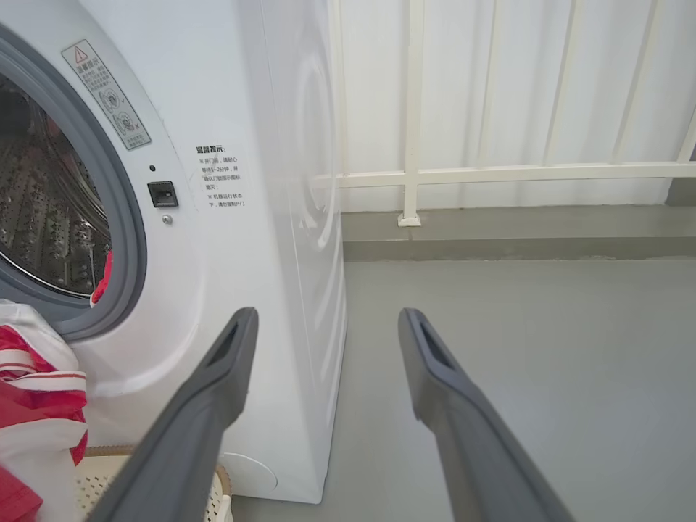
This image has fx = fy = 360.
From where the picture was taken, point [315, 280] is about 44 centimeters away.
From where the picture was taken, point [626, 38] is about 105 centimeters away.
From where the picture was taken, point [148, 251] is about 32 centimeters away.
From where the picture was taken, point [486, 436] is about 7 centimeters away.
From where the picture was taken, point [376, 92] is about 116 centimeters away.
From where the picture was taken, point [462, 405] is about 7 centimeters away.
